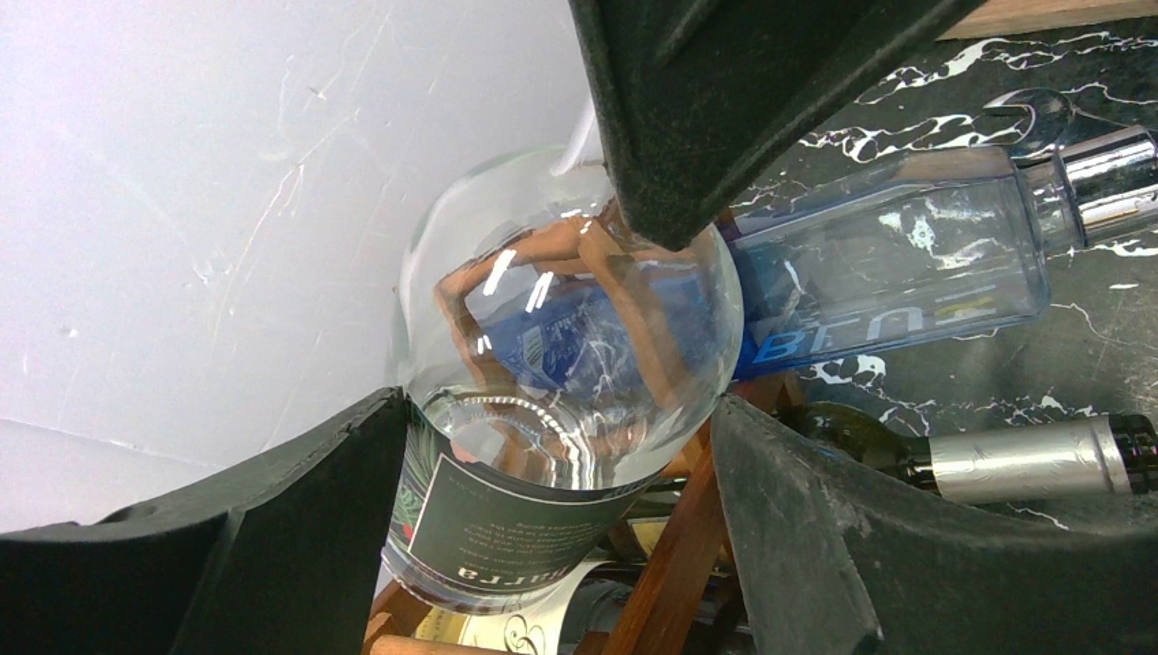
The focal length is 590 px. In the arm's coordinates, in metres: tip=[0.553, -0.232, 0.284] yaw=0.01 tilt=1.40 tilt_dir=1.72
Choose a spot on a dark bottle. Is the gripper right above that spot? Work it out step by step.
Dark bottle: pixel (1087, 456)
Where the gripper would land: (558, 403)
Offset right in the picture ≈ 0.103 m
Offset up in the picture ≈ 0.003 m
Picture right, in the arm's axes = (cos(yaw), sin(yaw)) = (cos(0.01), sin(0.01)) = (1.000, 0.010)
Picture up, in the arm's axes = (-sin(yaw), cos(yaw)) = (-0.010, 1.000)
Move = offset right × picture right + offset up × picture up = 0.103 × (1.000, 0.010) + 0.003 × (-0.010, 1.000) = (0.103, 0.004) m
New position = tip + move = (0.553, -0.232) + (0.103, 0.004) = (0.656, -0.228) m
Distance to move = √(0.103² + 0.004²) = 0.103 m
Lined up (within 0.02 m)? 0.103 ≥ 0.02, so no
